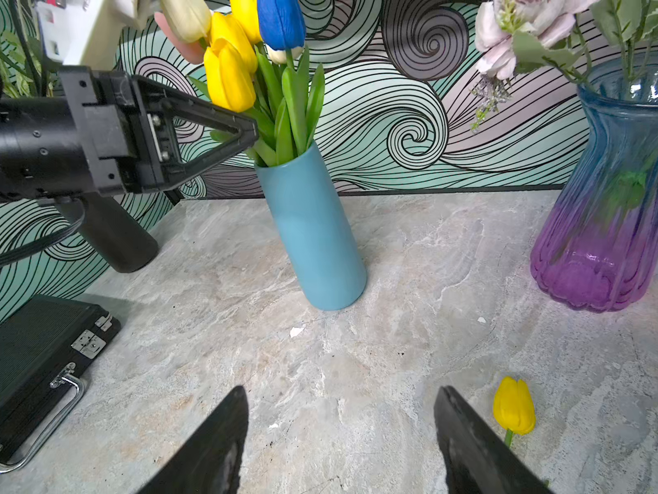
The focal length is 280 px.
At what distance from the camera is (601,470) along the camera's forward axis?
0.228 metres

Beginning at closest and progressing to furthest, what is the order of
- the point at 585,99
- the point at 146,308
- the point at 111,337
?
the point at 585,99 → the point at 111,337 → the point at 146,308

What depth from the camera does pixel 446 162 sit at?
0.535 meters

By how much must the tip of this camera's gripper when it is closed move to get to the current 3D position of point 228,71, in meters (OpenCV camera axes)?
(-0.077, -0.171, 0.109)

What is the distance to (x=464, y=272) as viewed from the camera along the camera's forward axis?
40.0cm

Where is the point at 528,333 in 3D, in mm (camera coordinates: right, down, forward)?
(236, 95, 320)

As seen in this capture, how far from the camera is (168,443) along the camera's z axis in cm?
35.1

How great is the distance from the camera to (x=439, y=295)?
0.386m

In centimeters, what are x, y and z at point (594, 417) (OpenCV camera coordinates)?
(25.0, 15.0, 25.3)

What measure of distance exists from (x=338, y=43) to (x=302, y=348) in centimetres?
46.4

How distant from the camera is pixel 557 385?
0.279m

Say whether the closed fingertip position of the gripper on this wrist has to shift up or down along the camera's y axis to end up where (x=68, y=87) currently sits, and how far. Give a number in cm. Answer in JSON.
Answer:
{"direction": "up", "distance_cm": 12.8}

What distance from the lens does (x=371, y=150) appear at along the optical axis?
1.877 feet

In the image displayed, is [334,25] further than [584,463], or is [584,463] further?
[334,25]

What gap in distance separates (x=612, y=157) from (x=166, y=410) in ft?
1.820

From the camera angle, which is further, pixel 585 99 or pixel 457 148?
pixel 457 148

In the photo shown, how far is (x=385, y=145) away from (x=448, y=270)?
0.275 meters

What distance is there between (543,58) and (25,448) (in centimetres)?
71.9

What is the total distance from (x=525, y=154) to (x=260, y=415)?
0.570m

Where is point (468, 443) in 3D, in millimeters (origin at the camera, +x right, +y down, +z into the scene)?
(36, 48, 71)

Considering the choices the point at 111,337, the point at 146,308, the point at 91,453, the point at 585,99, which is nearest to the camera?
the point at 585,99

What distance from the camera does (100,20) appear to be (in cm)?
17.0

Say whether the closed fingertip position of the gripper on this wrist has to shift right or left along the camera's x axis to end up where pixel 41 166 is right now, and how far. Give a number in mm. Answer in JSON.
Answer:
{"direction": "left", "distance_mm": 175}

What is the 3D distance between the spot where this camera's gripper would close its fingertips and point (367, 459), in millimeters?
242

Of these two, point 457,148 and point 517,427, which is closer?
point 517,427

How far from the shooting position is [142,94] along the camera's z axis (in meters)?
0.174

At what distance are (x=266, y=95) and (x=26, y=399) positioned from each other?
515 mm
